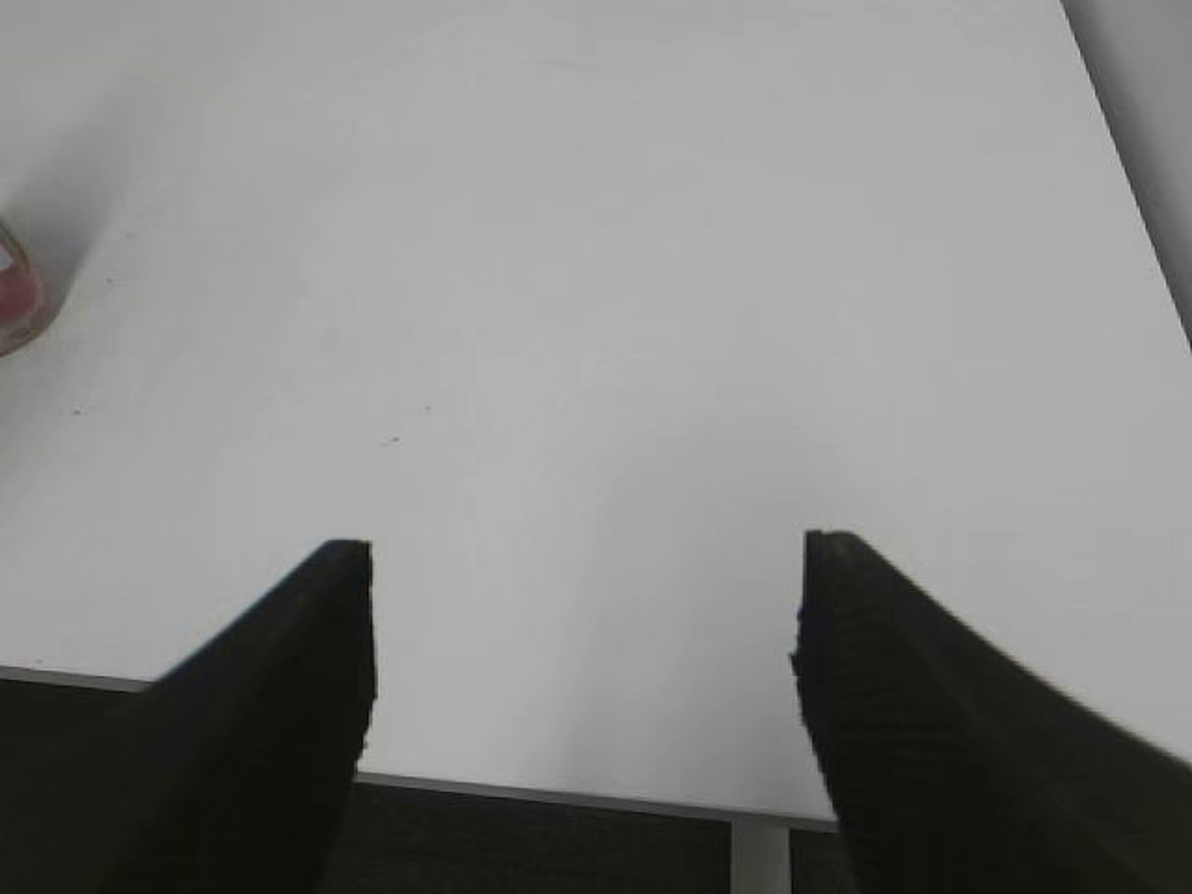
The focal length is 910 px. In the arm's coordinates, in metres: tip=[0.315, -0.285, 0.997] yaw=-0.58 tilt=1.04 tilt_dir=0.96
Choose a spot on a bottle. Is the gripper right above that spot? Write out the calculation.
Bottle: pixel (27, 311)
Where the gripper would land: (549, 879)
Gap right in the picture ≈ -0.228 m
Gap up in the picture ≈ 0.224 m
Picture right, in the arm's axes = (cos(yaw), sin(yaw)) = (cos(-0.58), sin(-0.58)) = (0.836, -0.548)
Picture up, in the arm's axes = (-sin(yaw), cos(yaw)) = (0.548, 0.836)
Move = gap right · picture right + gap up · picture up = -0.228 · (0.836, -0.548) + 0.224 · (0.548, 0.836) = (-0.068, 0.312) m
Goal = tip + move = (0.315, -0.285) + (-0.068, 0.312) = (0.247, 0.027) m
Distance to move = √((-0.068)² + 0.312²) = 0.319 m
Lined up (within 0.02 m)? 0.319 ≥ 0.02, so no
